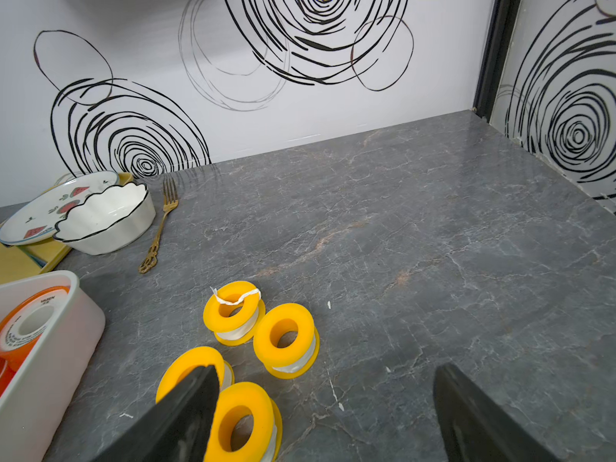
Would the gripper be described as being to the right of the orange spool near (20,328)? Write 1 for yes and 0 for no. 1
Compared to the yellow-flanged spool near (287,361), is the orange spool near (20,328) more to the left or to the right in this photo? Left
